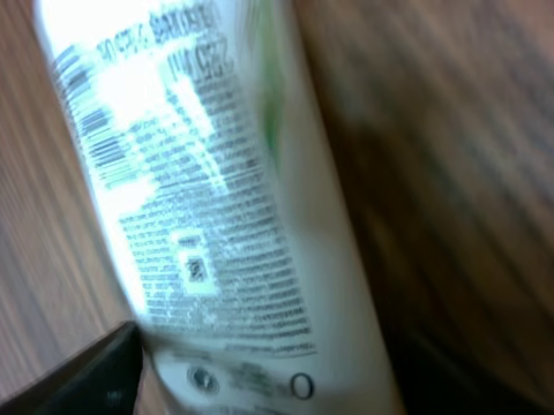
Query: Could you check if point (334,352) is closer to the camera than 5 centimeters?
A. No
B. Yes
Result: A. No
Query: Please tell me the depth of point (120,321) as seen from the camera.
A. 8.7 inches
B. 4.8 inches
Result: B. 4.8 inches
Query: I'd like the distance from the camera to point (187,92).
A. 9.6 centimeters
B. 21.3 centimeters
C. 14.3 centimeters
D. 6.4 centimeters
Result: D. 6.4 centimeters
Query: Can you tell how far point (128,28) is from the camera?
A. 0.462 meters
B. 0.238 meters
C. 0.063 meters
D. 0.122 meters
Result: C. 0.063 meters
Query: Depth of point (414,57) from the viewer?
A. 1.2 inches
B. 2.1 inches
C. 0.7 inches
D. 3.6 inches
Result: D. 3.6 inches
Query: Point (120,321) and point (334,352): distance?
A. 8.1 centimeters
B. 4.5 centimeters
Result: A. 8.1 centimeters
